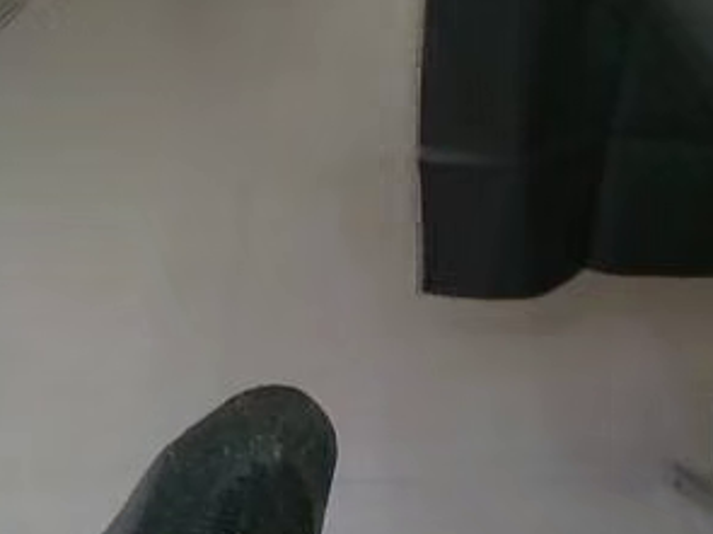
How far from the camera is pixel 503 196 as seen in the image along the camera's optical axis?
37.50 inches

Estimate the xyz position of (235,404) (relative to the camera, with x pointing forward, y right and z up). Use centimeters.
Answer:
(9.5, -1.1, -1.3)

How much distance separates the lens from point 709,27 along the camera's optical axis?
0.41 metres

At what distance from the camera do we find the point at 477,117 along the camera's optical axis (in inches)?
36.28

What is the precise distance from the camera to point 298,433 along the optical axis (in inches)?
3.59

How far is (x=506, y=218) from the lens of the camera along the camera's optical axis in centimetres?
96.3

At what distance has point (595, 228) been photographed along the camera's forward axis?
1.01 meters

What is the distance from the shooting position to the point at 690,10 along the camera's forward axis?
43.0cm

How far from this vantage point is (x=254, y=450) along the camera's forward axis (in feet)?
0.27

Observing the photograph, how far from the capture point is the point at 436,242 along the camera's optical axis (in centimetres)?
103.3
